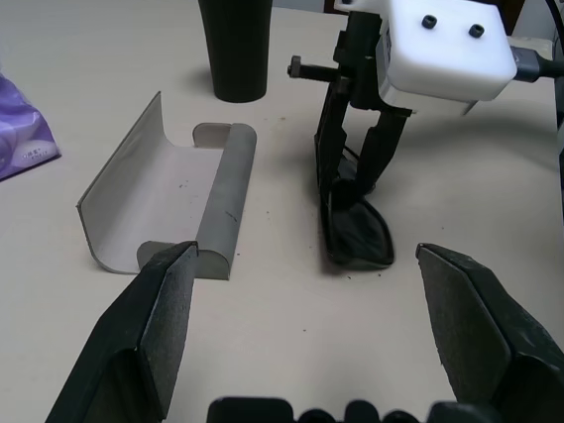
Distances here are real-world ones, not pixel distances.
What's the spatial distance between the spot at 372,157 and the spot at 322,367? 14.1 cm
So how far away from us is the spot at 269,159 in this picture? 33.7 cm
Distance from camera: which is greater, the spot at 390,177 or the spot at 23,351? The spot at 390,177
How far apart are the spot at 23,351 and the spot at 390,177 in real space, point to point? 27.1 cm
What's the depth to the spot at 322,367? 19.4 cm
